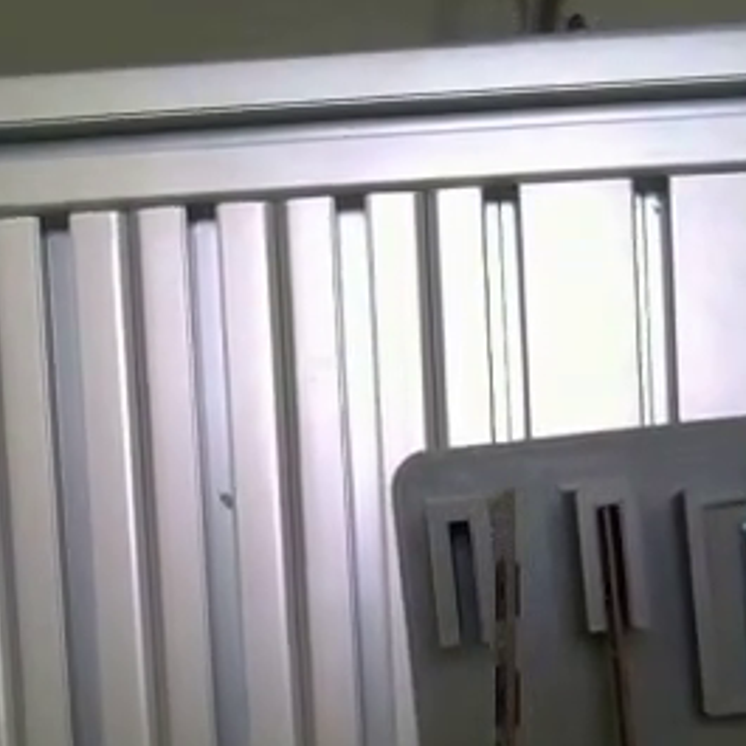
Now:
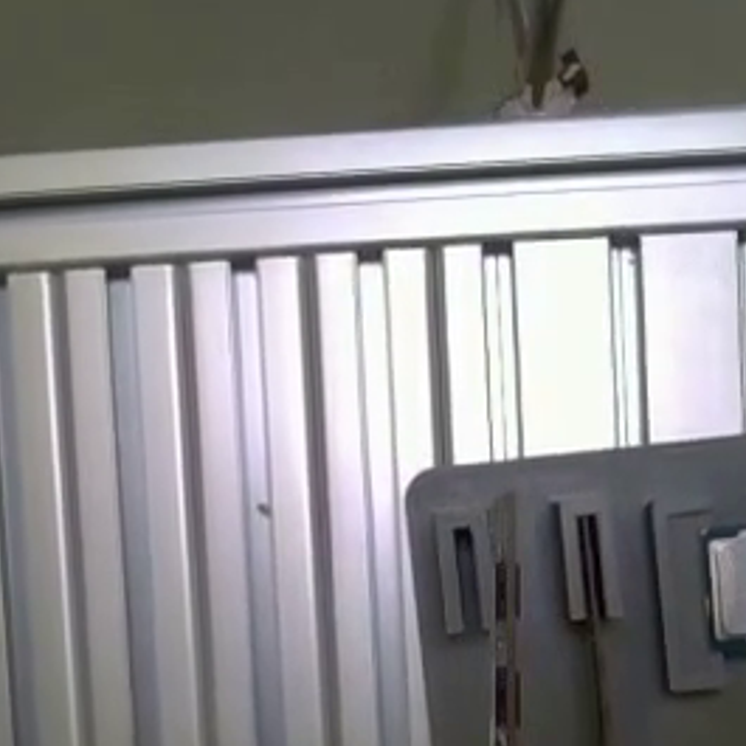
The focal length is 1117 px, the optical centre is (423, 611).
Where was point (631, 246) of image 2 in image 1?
[658, 190]
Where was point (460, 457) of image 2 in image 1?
[456, 438]
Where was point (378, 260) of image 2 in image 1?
[360, 207]
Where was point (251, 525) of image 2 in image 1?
[212, 518]
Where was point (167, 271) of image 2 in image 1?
[112, 220]
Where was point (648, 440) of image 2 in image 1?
[678, 418]
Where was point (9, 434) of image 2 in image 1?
out of view
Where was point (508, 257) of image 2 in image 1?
[512, 203]
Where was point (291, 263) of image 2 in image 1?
[257, 210]
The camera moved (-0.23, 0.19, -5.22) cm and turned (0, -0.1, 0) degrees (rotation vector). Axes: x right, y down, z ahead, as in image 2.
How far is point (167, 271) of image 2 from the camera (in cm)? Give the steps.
Same point in image 1: (112, 220)
Lens distortion: small
With the camera's turn undone = (112, 220) rotated by (0, 0.1, 0) degrees = (114, 220)
Parallax in x = 114 − 167 = -53 px
Pixels from centre = 114 − 423 = -309 px
Depth = (focal length × move right − pixels from centre × move ahead) ÷ parallax = (1117 × (-0.23) − (-309) × (-5.22)) ÷ (-53) = (-256.91 − 1612.98) ÷ (-53) = -1869.89 ÷ (-53) = 35.3 cm
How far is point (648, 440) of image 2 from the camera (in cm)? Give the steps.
Same point in image 1: (678, 418)
Lens distortion: small
With the camera's turn undone = (678, 418) rotated by (0, 0.1, 0) degrees = (680, 418)
Parallax in x = 680 − 648 = 32 px
Pixels from centre = 680 − 423 = 257 px
Depth = (focal length × move right − pixels from centre × move ahead) ÷ parallax = (1117 × (-0.23) − 257 × (-5.22)) ÷ 32 = (-256.91 − (-1341.54)) ÷ 32 = 1084.63 ÷ 32 = 33.9 cm
